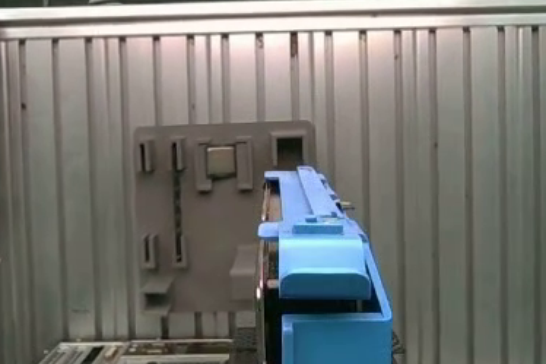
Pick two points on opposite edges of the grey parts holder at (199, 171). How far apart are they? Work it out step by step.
True span ≈ 21.8 cm
Edge pixels: (222, 124), (229, 311)
Span in pixels = √((229 − 222)² + (311 − 124)²) = 187 px
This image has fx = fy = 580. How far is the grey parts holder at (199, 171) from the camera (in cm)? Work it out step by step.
Distance = focal length × true span / span in pixels = 580 × 21.8 / 187 = 67.6 cm
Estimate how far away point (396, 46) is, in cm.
67.1
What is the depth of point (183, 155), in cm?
65.6
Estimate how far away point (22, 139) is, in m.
0.681
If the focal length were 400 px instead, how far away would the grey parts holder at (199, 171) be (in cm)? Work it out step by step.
Distance = focal length × true span / span in pixels = 400 × 21.8 / 187 = 46.6 cm
